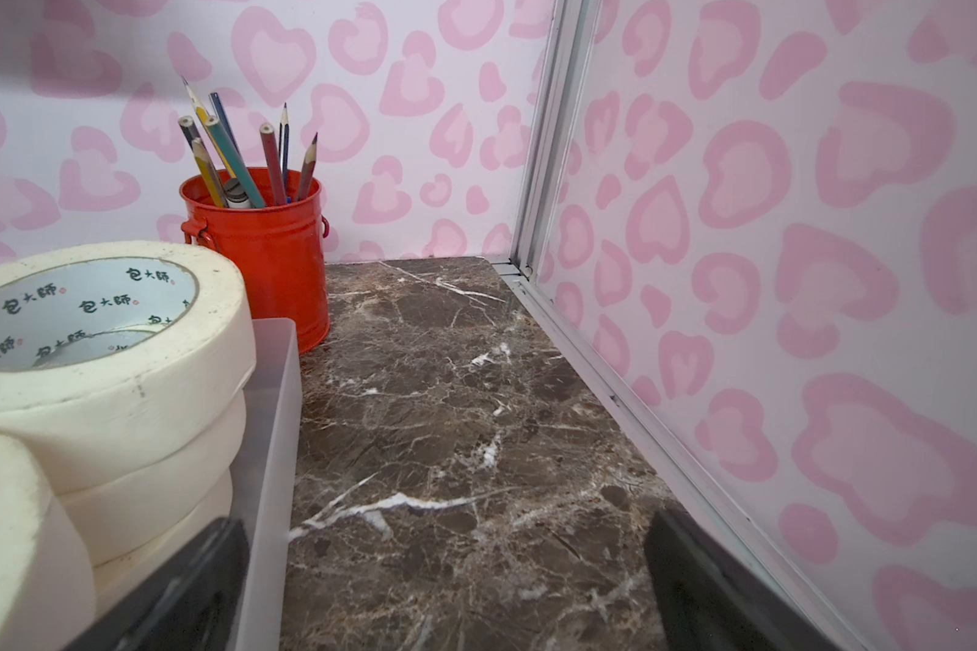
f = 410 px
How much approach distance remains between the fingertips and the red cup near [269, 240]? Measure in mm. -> Approx. 200 millimeters
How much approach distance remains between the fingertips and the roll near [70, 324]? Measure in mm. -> Approx. 110 millimeters
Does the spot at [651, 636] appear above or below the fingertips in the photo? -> Below
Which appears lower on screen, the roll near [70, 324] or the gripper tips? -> The gripper tips
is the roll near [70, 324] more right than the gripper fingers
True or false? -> False
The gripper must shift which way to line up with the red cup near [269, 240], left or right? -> Left
